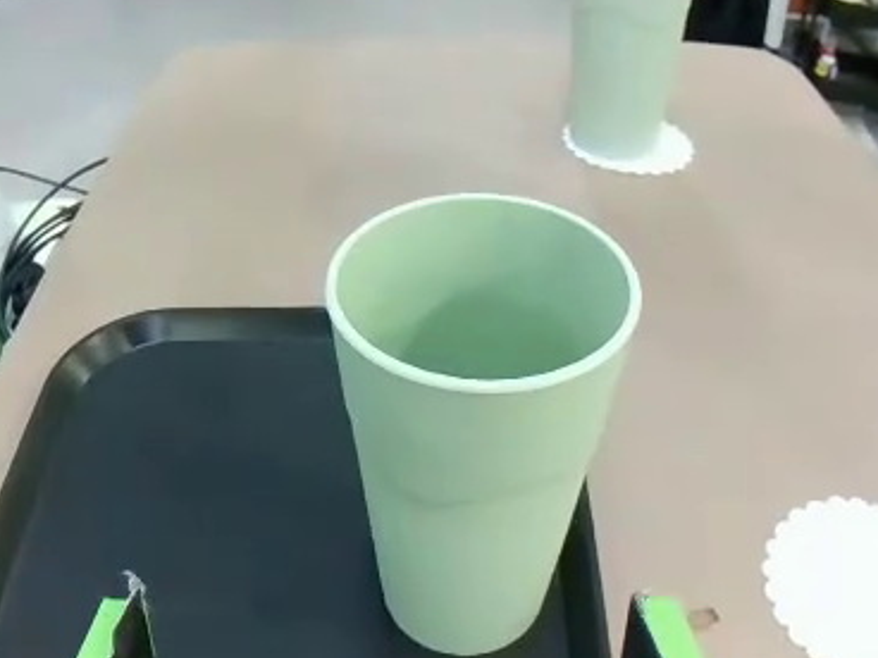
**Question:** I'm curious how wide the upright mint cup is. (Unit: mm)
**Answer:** 74 mm

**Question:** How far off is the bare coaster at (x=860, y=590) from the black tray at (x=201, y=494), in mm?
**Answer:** 299 mm

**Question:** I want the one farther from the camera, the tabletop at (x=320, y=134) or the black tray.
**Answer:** the tabletop

